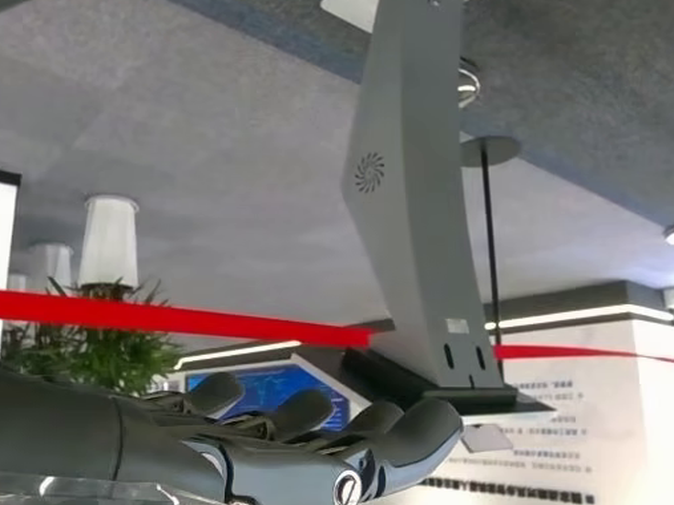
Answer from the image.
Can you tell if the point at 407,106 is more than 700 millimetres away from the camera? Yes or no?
yes
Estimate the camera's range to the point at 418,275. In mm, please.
approx. 1228 millimetres
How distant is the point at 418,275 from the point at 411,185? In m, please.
approx. 0.203 metres
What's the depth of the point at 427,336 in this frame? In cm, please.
approx. 118.3 centimetres
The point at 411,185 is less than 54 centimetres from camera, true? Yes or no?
no
